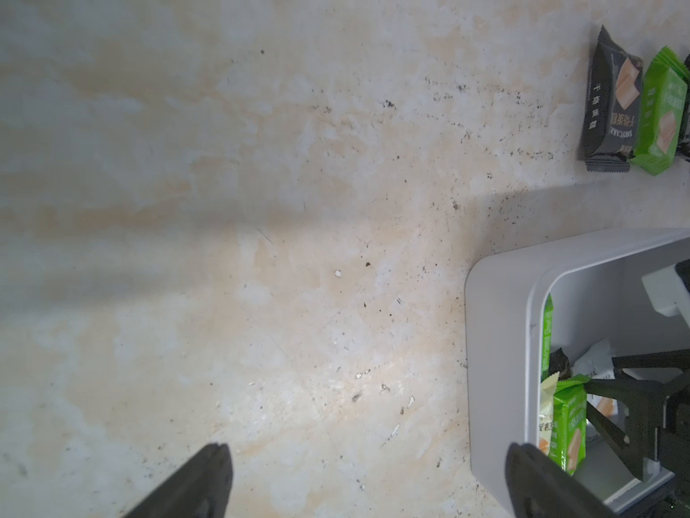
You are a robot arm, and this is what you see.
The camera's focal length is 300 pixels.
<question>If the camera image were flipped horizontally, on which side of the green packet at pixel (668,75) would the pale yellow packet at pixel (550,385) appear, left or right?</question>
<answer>right</answer>
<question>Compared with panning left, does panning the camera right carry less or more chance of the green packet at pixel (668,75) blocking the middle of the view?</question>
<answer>more</answer>
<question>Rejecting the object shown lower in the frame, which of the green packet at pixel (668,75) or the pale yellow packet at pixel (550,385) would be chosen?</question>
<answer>the green packet</answer>
